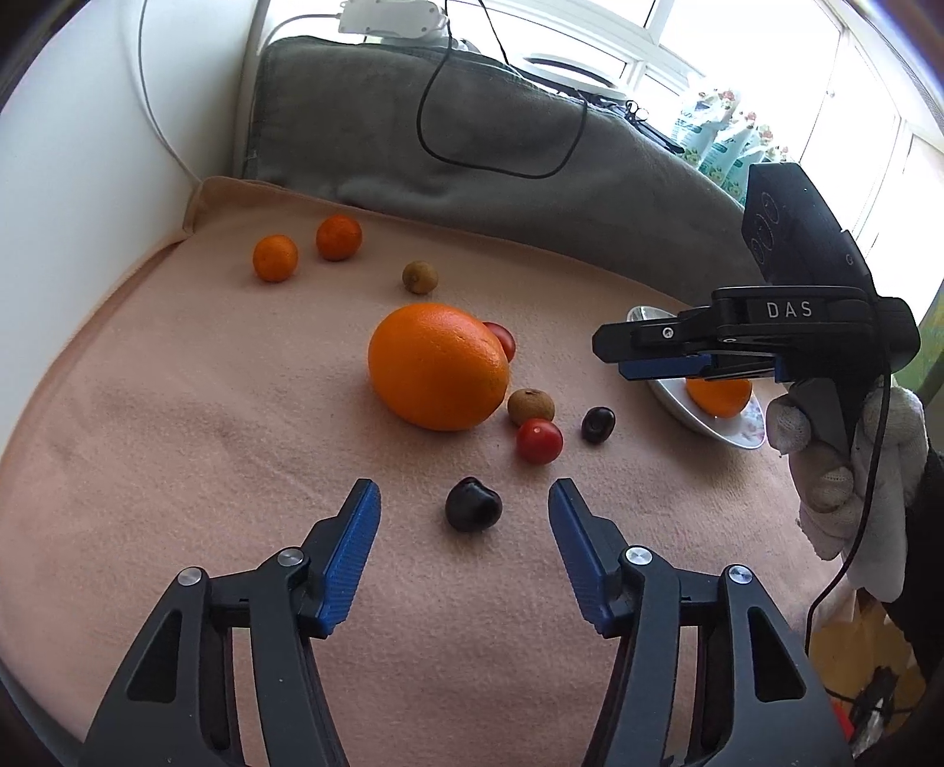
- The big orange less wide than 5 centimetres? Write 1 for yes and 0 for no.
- 0
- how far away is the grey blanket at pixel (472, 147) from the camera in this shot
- About 29.5 centimetres.
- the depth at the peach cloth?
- About 14.6 centimetres.
